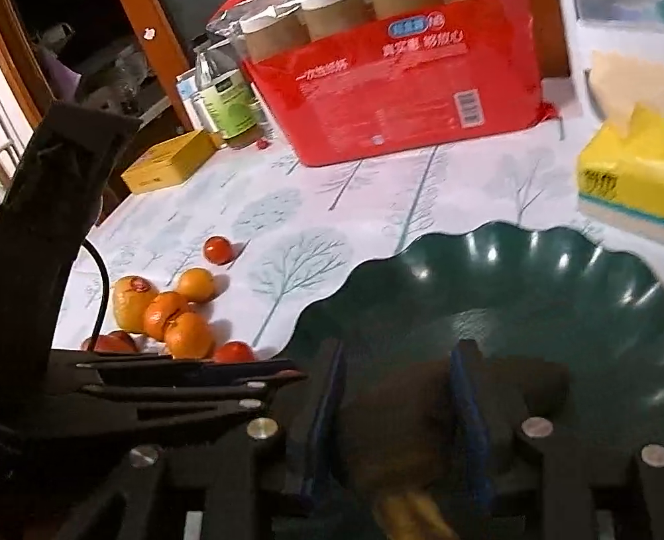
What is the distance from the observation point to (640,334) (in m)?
0.159

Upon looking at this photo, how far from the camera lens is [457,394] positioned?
9.6 cm

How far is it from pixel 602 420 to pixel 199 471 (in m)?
0.173

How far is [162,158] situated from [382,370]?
57.4 centimetres

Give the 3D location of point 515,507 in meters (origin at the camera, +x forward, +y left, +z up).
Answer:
(0.062, -0.033, -0.046)

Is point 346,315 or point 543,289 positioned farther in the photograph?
point 346,315

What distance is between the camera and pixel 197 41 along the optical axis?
20.93 inches

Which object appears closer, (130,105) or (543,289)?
(543,289)

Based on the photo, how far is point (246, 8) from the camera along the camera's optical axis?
339 millimetres

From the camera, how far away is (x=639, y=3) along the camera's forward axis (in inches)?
9.30

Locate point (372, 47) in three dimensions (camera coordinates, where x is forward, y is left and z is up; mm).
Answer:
(321, -30, 198)

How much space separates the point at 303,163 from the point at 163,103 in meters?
1.401

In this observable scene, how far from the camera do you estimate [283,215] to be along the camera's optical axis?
0.414 meters

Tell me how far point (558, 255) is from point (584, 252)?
0.054 feet

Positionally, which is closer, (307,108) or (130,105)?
(307,108)

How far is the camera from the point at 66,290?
54.8 cm

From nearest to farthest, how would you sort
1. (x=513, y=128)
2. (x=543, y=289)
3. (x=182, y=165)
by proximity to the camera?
(x=543, y=289) < (x=513, y=128) < (x=182, y=165)

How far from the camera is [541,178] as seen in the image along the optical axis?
295 mm

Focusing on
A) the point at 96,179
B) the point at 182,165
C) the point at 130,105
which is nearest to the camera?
the point at 96,179

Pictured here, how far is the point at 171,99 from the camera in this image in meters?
0.787

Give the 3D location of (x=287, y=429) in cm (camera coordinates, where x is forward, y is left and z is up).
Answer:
(8.3, 1.0, -3.4)

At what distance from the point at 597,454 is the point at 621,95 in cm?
24.6

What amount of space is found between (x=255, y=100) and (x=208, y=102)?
0.251 feet
